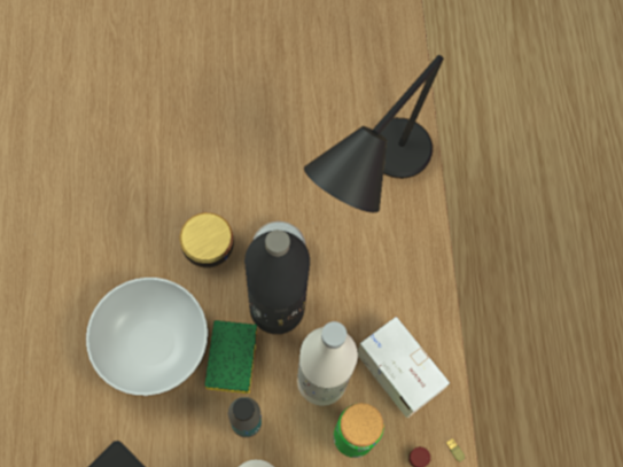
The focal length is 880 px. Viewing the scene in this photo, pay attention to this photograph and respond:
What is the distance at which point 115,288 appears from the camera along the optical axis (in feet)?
4.363

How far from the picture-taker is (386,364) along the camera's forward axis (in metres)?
1.288

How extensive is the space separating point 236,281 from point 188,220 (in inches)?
4.87

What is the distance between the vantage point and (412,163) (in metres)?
1.461

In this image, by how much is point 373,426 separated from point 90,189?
61.5 centimetres

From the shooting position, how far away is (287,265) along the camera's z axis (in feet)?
3.687

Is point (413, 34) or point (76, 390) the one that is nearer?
point (76, 390)

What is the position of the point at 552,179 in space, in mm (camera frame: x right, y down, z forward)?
(646, -144, 2363)

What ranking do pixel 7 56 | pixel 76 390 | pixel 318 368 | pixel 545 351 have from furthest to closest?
1. pixel 545 351
2. pixel 7 56
3. pixel 76 390
4. pixel 318 368

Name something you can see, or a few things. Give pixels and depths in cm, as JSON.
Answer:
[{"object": "bottle", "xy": [244, 417], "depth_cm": 119.7}, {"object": "can", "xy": [207, 240], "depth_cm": 138.2}, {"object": "box", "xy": [402, 367], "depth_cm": 128.7}, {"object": "sponge", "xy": [231, 357], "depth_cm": 132.9}]

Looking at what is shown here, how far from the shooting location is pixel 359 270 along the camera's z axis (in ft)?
4.631

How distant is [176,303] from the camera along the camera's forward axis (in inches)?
53.55

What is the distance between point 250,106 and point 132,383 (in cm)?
51.3

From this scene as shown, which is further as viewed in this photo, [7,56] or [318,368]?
[7,56]

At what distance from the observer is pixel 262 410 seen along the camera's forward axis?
52.27 inches

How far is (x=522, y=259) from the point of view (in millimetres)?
2280

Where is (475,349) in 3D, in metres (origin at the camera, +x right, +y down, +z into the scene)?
(0.409, 0.289, 2.193)

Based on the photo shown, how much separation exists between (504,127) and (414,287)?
3.720 ft
